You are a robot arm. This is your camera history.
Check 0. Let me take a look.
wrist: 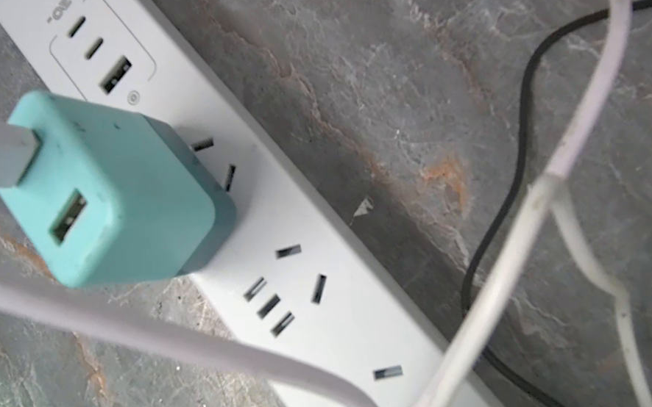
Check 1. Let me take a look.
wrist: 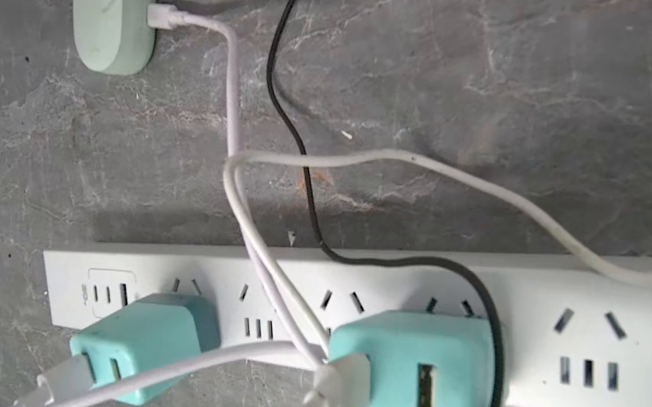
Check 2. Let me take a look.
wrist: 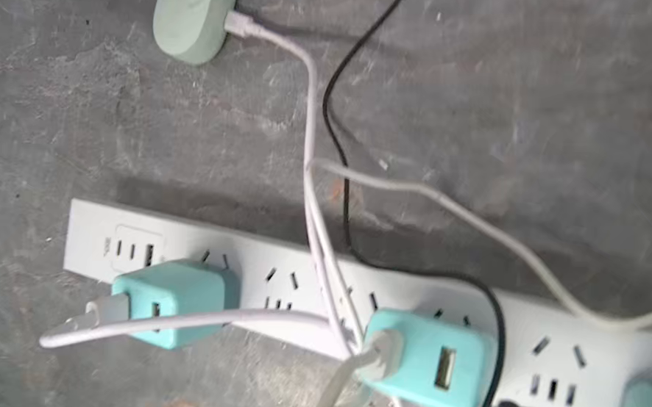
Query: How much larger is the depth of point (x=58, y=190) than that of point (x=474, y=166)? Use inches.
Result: Around 4.9in.
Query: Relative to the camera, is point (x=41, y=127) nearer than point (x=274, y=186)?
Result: No.
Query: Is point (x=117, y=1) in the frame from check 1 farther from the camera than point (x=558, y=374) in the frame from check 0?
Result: Yes.
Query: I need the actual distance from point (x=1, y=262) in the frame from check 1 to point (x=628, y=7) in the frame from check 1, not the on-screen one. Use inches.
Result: Around 17.4in.
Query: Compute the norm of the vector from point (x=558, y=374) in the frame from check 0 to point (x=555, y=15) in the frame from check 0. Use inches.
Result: Around 4.2in.
